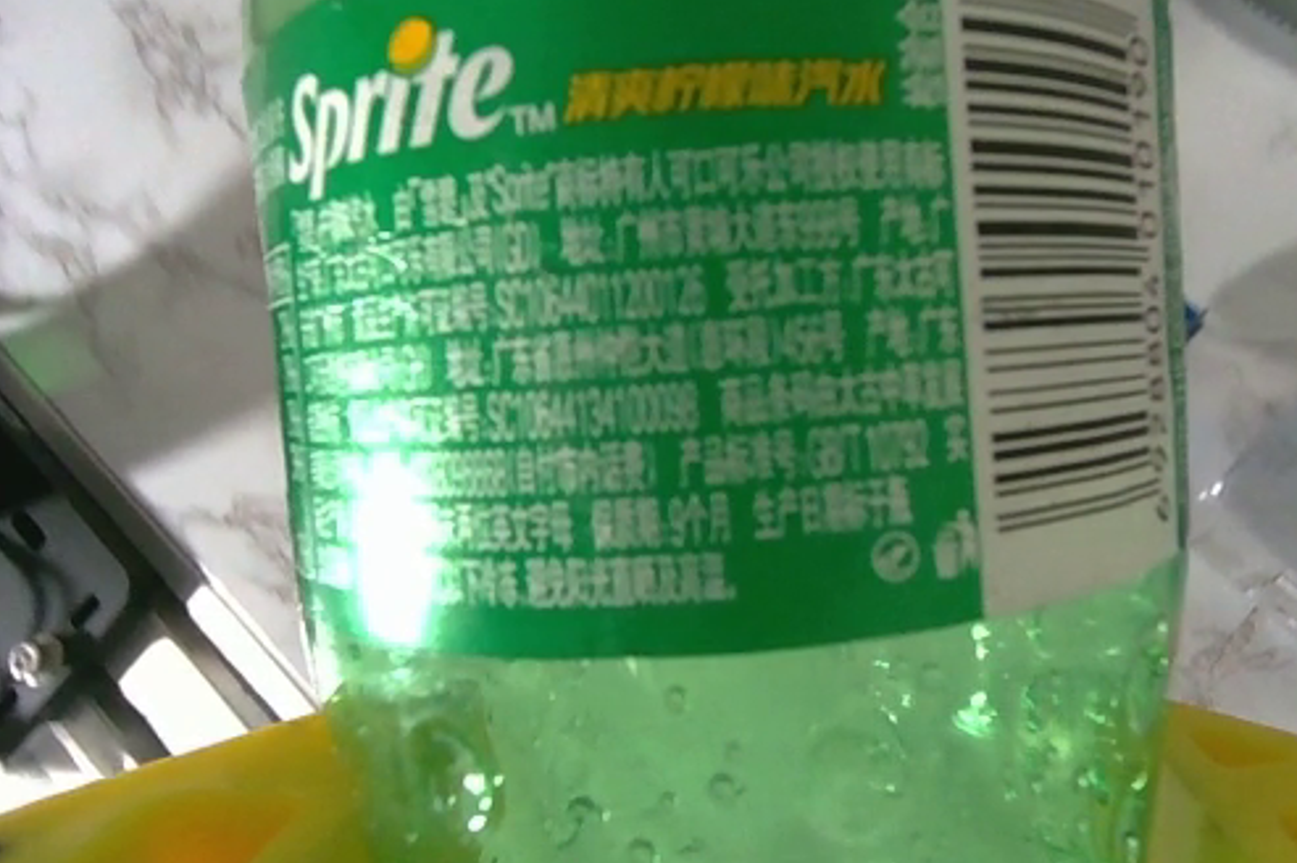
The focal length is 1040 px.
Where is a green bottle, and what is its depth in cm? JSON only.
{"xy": [711, 74], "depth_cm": 5.7}
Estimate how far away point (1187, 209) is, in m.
0.280
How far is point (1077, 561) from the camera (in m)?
0.068
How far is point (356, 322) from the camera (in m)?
0.062
